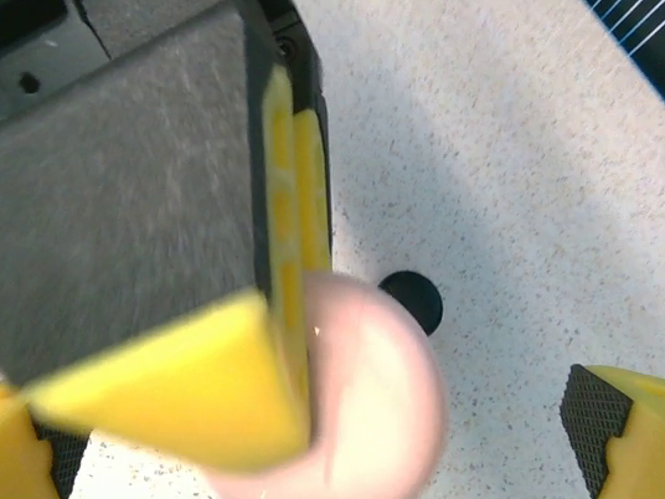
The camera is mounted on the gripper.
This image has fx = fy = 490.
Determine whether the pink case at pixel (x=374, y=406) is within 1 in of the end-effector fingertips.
yep
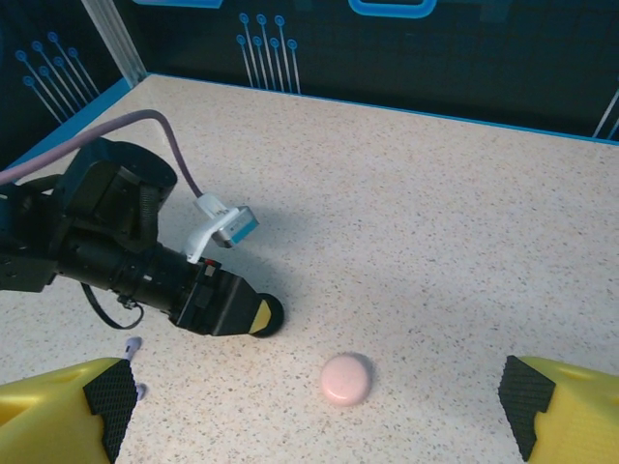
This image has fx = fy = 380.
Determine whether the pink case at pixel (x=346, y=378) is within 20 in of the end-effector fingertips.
yep
